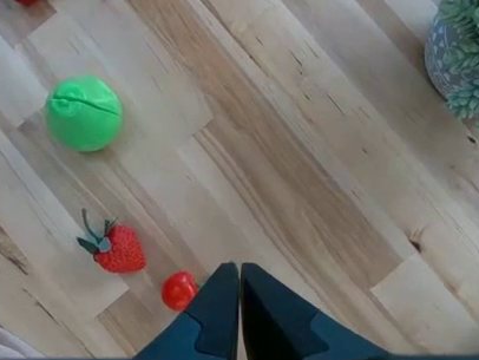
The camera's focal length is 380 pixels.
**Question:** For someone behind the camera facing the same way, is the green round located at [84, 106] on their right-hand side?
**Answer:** no

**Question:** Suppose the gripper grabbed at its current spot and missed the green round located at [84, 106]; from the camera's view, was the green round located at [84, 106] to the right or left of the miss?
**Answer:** left

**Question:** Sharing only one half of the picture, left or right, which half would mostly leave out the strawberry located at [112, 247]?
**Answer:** right

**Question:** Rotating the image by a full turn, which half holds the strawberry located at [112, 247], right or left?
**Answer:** left

